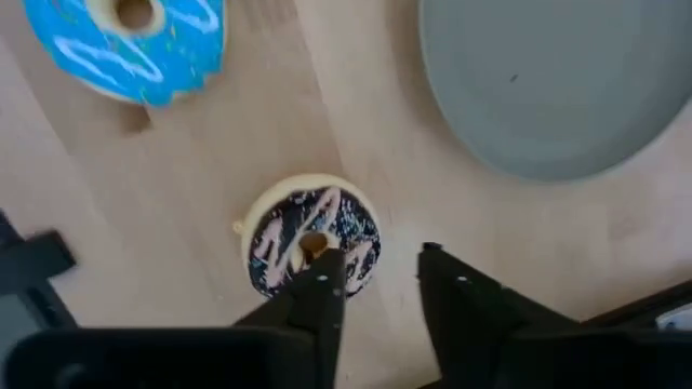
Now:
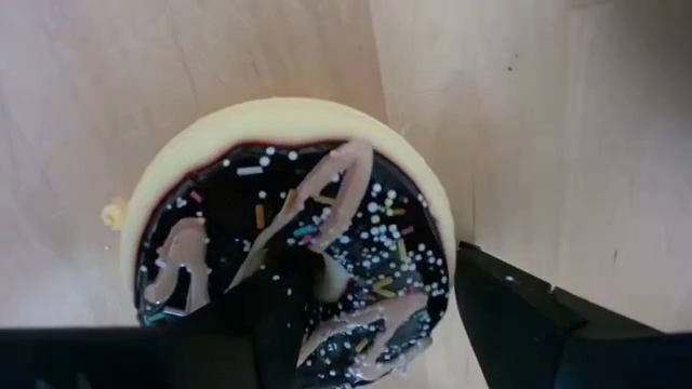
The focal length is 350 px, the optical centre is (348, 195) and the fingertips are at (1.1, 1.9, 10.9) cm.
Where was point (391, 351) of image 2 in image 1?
[362, 272]
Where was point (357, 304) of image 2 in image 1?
[346, 250]
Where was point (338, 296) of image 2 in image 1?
[338, 248]
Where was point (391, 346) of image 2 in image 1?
[362, 269]
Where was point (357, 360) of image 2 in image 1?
[349, 280]
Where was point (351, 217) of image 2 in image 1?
[335, 213]
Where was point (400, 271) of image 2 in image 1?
[358, 232]
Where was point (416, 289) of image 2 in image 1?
[367, 239]
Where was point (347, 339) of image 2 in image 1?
[346, 270]
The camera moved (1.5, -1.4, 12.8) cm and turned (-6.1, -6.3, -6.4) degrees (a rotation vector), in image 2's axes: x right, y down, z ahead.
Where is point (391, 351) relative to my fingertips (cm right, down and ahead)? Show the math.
Same point in image 1: (362, 272)
Lens distortion: small
Without the rotation = (362, 272) rotated by (6.1, 6.3, 6.4) degrees = (394, 237)
Shift in y = 237 - 351 = -114 px
Pixels from centre = 237 - 195 = 42 px
Depth = (focal length * move down - pixels from centre * move ahead) / shift = (350 * (-1.4) - 42 * 12.8) / (-114) = (-490 - 537.6) / (-114) = -1027.6 / (-114) = 9.0 cm
Right of the camera = (x - centre x) * depth / focal length = (391 - 348) * 9.0 / 350 = 1.1 cm
Down from the camera = (y - centre y) * depth / focal length = (351 - 195) * 9.0 / 350 = 4.0 cm
Offset = (right, down, depth) - fingertips = (1.1, 4.0, 9.0) - (1.1, 1.9, 10.9) = (0.0, 2.1, -1.9) cm
Is that point where the fingertips would close? maybe
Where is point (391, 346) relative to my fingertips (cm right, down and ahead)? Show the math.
Same point in image 1: (362, 269)
Lens distortion: small
Without the rotation = (362, 269) rotated by (6.1, 6.3, 6.4) degrees = (394, 235)
Shift in y = 235 - 346 = -111 px
Pixels from centre = 235 - 195 = 40 px
Depth = (focal length * move down - pixels from centre * move ahead) / shift = (350 * (-1.4) - 40 * 12.8) / (-111) = (-490 - 512) / (-111) = -1002 / (-111) = 9.0 cm
Right of the camera = (x - centre x) * depth / focal length = (391 - 348) * 9.0 / 350 = 1.1 cm
Down from the camera = (y - centre y) * depth / focal length = (346 - 195) * 9.0 / 350 = 3.9 cm
Offset = (right, down, depth) - fingertips = (1.1, 3.9, 9.0) - (1.1, 1.9, 10.9) = (0.0, 2.0, -1.9) cm
Is that point where the fingertips would close? maybe
